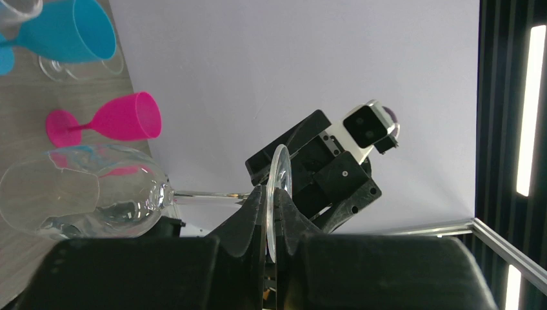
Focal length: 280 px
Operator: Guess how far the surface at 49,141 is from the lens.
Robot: approximately 0.468 metres
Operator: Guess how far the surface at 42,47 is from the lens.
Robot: approximately 0.359 metres
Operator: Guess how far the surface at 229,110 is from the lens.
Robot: approximately 0.794 metres
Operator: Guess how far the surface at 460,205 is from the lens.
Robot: approximately 0.839 metres
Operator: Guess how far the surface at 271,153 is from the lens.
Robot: approximately 0.300 metres
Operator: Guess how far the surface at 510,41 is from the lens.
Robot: approximately 1.898 metres
